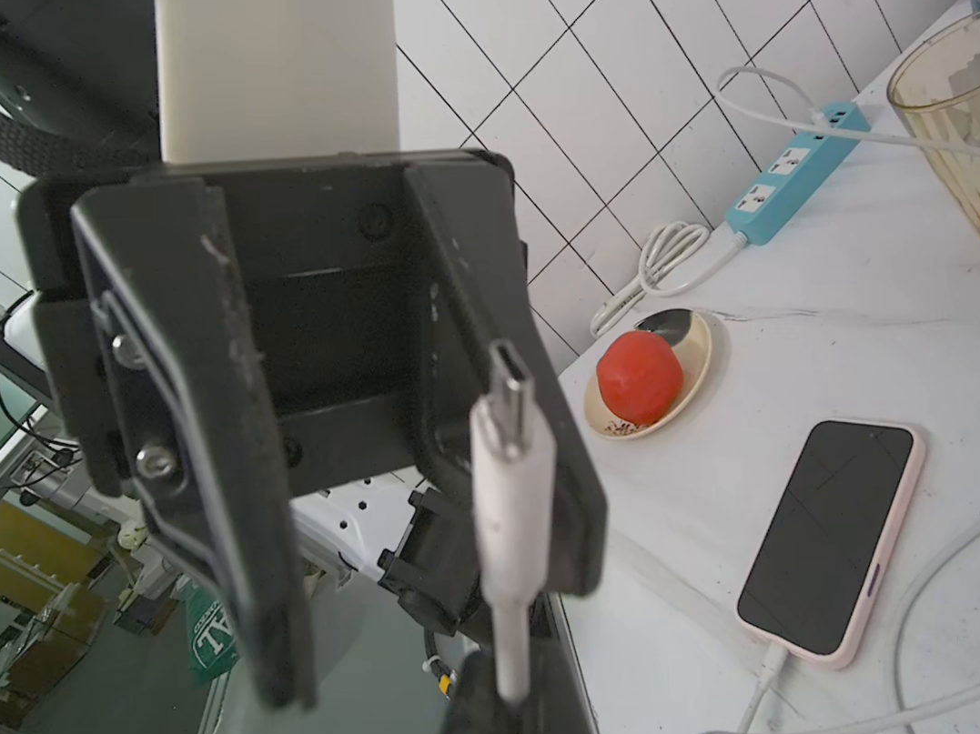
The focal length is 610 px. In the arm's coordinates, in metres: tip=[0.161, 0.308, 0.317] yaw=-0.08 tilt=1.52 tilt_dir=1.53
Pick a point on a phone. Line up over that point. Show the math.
Phone: at (806, 598)
Spot straight below the gripper: (515, 680)
Offset right in the picture ≈ -0.011 m (measured in the arm's xy plane; from this camera angle, the point appears right of the landing spot)
Offset up in the picture ≈ 0.190 m
Picture right, in the arm's axes = (cos(yaw), sin(yaw)) = (cos(-0.08), sin(-0.08)) = (0.997, -0.080)
Picture up, in the arm's axes = (-sin(yaw), cos(yaw)) = (0.080, 0.997)
Move = offset right * picture right + offset up * picture up = -0.011 * (0.997, -0.080) + 0.190 * (0.080, 0.997) = (0.004, 0.190) m
Target = tip + move = (0.161, 0.308) + (0.004, 0.190) = (0.165, 0.498) m
Length of the move = sqrt(0.004^2 + 0.190^2) = 0.190 m
Already lined up (within 0.02 m)? 0.190 >= 0.02, so no
